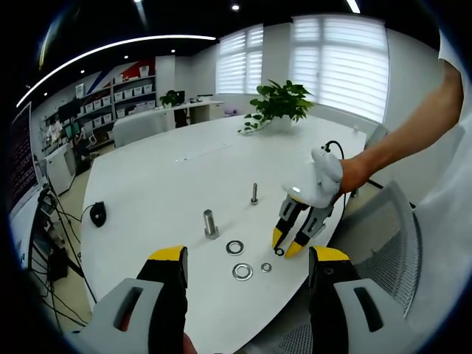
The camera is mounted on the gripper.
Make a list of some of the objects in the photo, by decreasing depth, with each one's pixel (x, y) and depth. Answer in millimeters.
1. white storage box: [138, 91], 3019 mm
2. white storage box: [144, 71], 2885 mm
3. green potted plant: [170, 98], 2502 mm
4. green potted plant: [279, 105], 894 mm
5. small metal bolt: [212, 231], 297 mm

